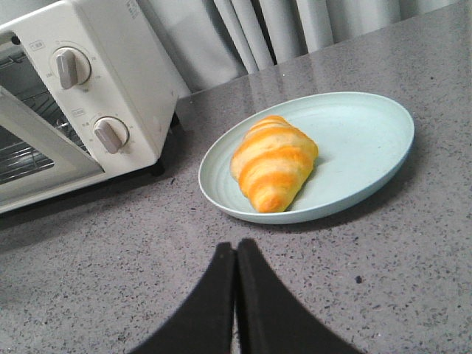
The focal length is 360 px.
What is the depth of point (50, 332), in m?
0.282
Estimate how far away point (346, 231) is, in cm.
26.2
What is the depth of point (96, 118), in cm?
37.5
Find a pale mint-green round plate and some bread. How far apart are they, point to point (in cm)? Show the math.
Pale mint-green round plate: at (361, 130), depth ≈ 35.9 cm
Bread: at (273, 161), depth ≈ 30.4 cm
Difference across the image ≈ 9.8 cm
Depth difference = 35.9 - 30.4 = 5.5 cm
Total distance = sqrt(difference across the image^2 + depth difference^2) = sqrt(9.8^2 + 5.5^2) = 11.2 cm
